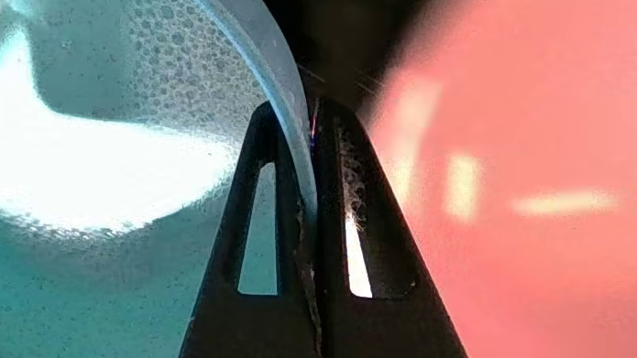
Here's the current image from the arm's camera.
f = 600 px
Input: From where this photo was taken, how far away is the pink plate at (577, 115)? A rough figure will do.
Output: 23 cm
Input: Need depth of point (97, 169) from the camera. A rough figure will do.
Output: 17 cm
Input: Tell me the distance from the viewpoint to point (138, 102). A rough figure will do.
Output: 16 cm
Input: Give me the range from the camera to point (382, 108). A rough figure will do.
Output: 21 cm
